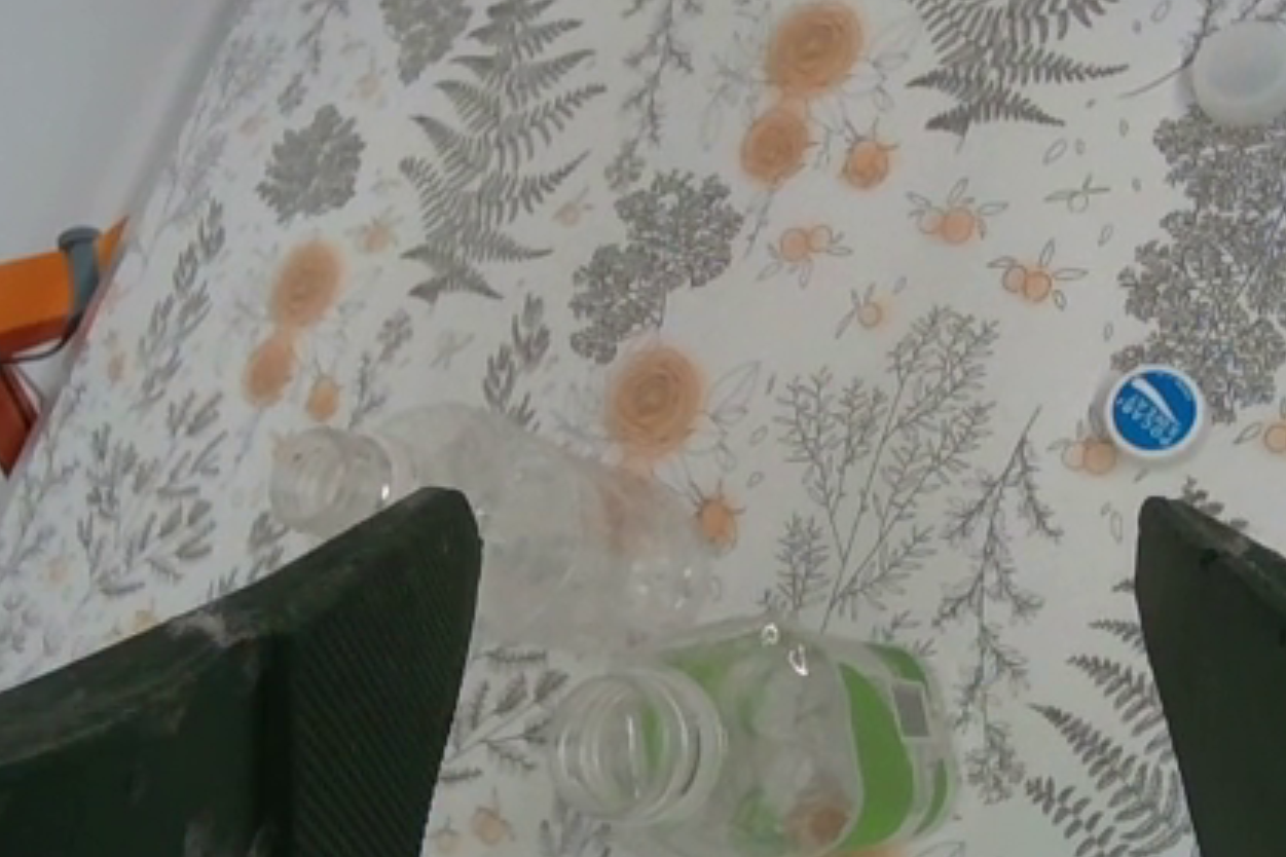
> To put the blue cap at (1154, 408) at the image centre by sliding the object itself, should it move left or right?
left
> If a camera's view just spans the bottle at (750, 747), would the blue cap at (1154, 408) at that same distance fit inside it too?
yes
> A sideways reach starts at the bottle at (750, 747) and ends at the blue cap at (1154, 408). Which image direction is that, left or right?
right
